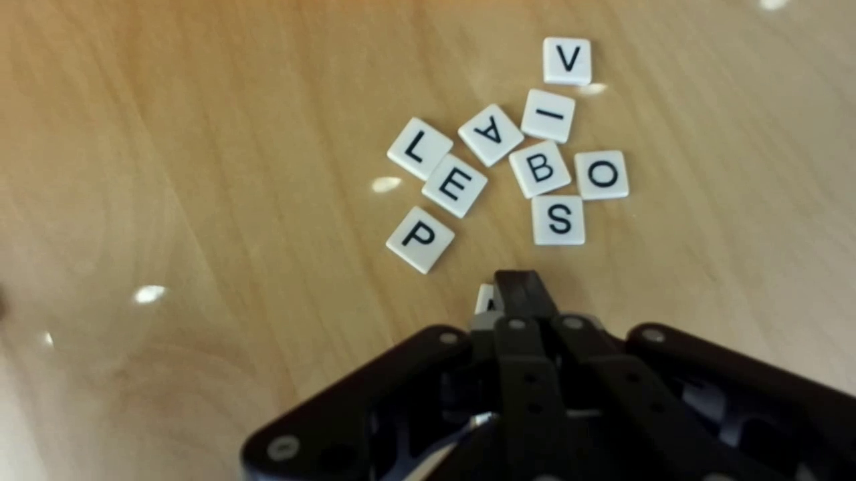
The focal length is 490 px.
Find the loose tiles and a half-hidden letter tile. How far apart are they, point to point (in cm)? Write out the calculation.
Loose tiles: pixel (505, 143), depth ≈ 18.7 cm
Half-hidden letter tile: pixel (484, 298), depth ≈ 17.9 cm
Difference across the image ≈ 5.9 cm
Depth difference = 18.7 − 17.9 = 0.8 cm
Total distance = √(difference across the image² + depth difference²) = √(5.9² + 0.8²) = 6.0 cm
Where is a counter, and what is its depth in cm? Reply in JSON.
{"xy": [200, 166], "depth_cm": 18.4}
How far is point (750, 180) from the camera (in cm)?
19.6
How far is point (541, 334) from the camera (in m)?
0.13
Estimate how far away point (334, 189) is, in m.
0.18
